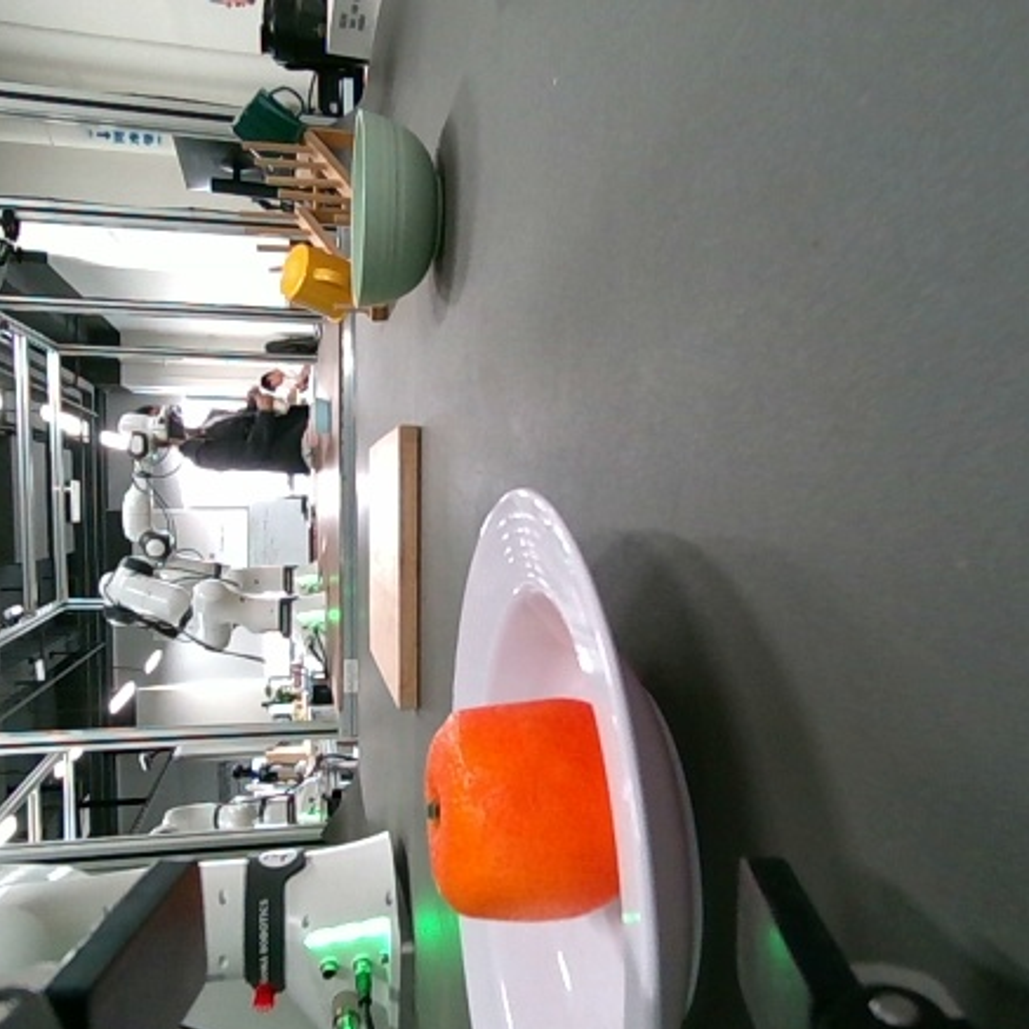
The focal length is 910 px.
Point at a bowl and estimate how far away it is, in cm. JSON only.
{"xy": [399, 201], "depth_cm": 59.6}
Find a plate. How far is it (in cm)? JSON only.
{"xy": [578, 999], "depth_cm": 29.2}
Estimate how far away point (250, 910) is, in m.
0.832
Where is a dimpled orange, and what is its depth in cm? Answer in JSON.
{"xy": [519, 801], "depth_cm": 24.2}
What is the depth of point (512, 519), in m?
0.283
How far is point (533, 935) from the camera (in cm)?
33.1
